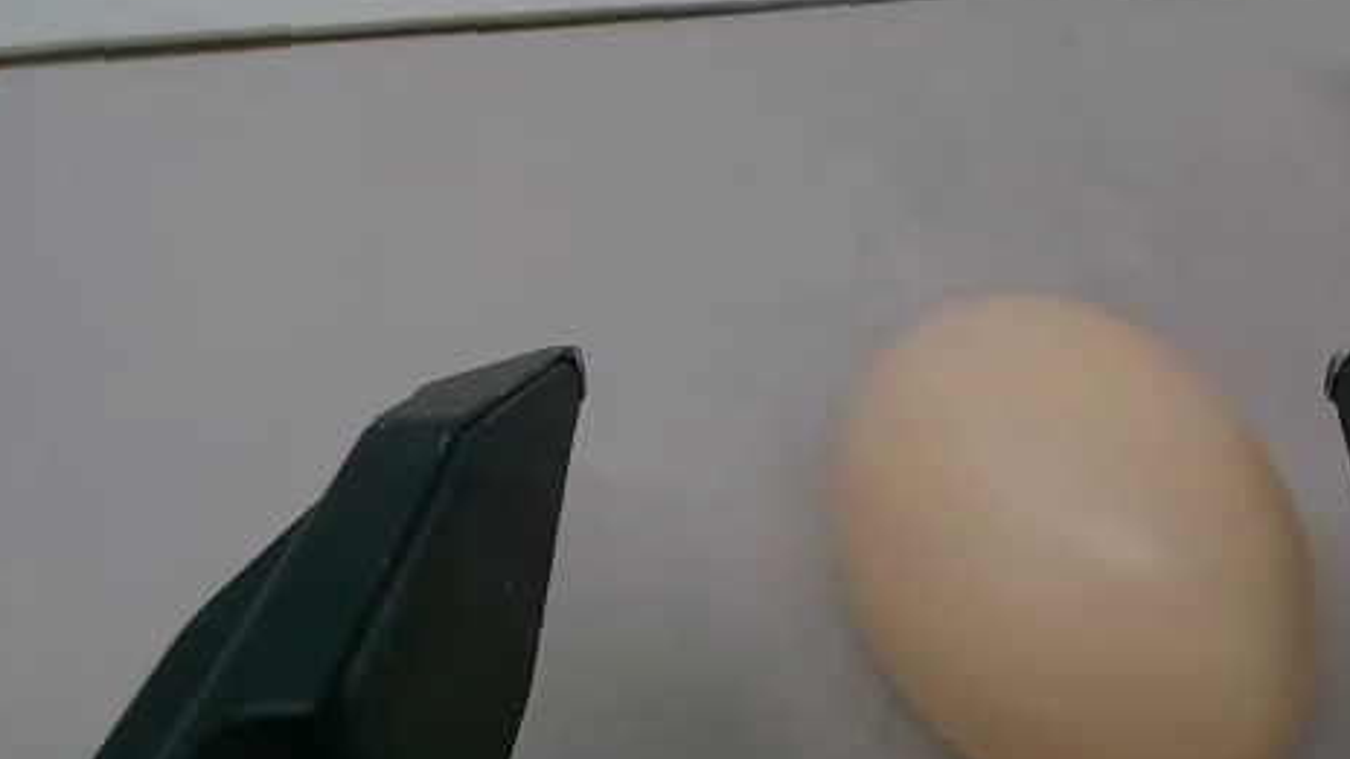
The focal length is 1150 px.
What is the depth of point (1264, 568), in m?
0.091
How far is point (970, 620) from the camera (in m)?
0.091
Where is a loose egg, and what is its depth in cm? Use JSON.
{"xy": [1077, 553], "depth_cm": 8.8}
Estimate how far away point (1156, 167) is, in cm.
16.1
